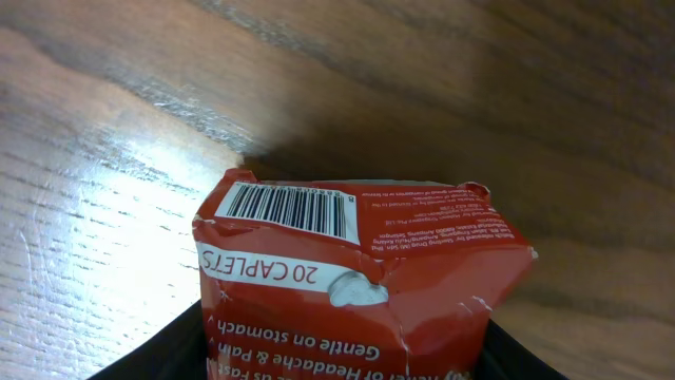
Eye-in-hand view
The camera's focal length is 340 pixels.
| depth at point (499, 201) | 0.101 m |
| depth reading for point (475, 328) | 0.066 m |
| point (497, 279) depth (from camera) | 0.064 m |
